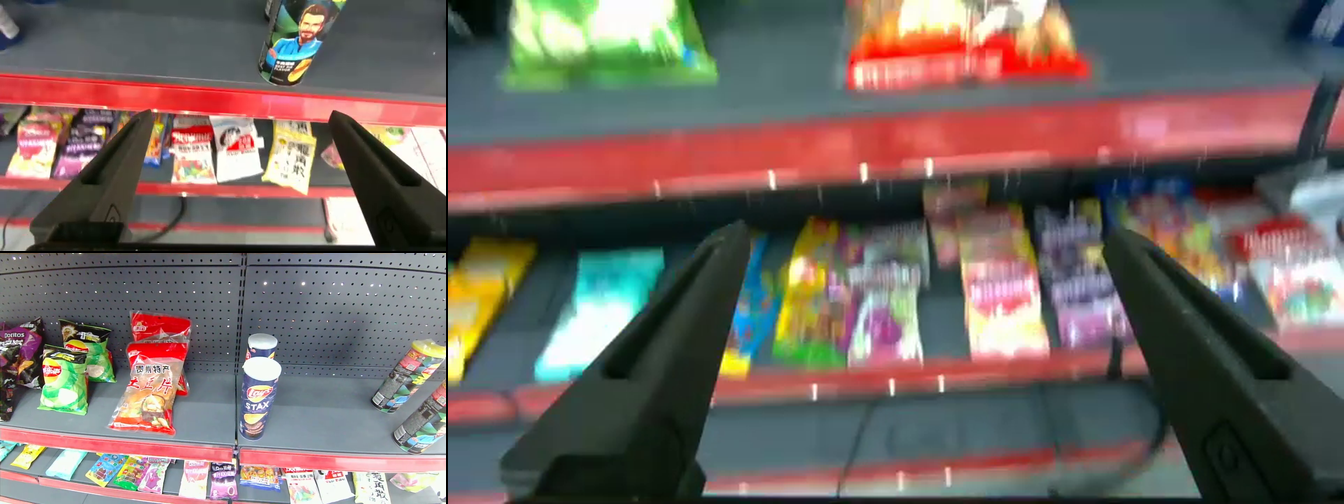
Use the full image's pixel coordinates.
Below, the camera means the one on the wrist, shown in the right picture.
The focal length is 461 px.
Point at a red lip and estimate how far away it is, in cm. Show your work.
Location: (868, 148)
Edge pixels: (877, 118), (882, 177)
Apparent size = sqrt((882 - 877)^2 + (177 - 118)^2) = 59 px
Physical size ≈ 4.2 cm
Depth = focal length * physical size / apparent size = 461 * 4.2 / 59 = 32.8 cm
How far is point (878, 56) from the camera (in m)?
0.333
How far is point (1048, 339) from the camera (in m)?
0.665
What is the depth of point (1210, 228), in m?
0.733
